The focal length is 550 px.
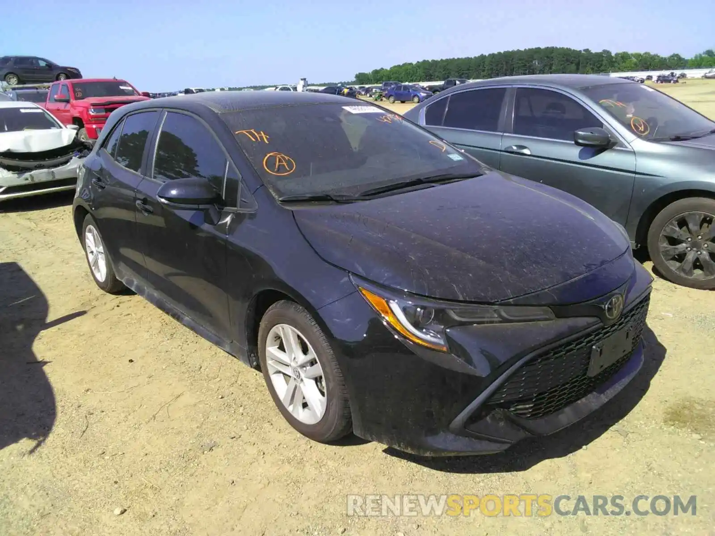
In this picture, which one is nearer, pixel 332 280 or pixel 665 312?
pixel 332 280

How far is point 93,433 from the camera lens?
119 inches

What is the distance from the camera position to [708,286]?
430 centimetres

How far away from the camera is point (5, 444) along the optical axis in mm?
2996

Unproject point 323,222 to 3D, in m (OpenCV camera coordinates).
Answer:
(-0.16, -0.22, 2.71)

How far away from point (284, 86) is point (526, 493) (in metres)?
30.3

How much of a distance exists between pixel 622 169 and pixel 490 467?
316 centimetres

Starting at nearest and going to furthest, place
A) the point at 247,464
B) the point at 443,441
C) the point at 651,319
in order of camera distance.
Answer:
the point at 443,441, the point at 247,464, the point at 651,319

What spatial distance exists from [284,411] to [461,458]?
0.94 m

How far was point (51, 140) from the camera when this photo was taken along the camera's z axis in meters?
8.94

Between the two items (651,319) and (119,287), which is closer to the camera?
(651,319)

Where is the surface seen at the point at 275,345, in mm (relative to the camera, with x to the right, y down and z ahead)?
(-422, 399, 2867)

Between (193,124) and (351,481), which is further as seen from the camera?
(193,124)

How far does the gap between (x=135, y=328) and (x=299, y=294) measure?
7.62 feet

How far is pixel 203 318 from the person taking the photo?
3.39 m

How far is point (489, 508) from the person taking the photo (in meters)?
2.36

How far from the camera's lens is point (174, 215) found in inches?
133

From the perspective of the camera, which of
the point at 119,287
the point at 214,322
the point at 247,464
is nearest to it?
the point at 247,464

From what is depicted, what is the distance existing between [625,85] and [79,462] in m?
5.51

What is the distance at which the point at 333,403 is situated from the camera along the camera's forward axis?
2529 millimetres

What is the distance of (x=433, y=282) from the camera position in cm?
229

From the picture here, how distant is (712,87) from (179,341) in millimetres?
52856

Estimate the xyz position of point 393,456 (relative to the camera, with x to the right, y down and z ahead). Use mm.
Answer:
(176, 922, 2705)
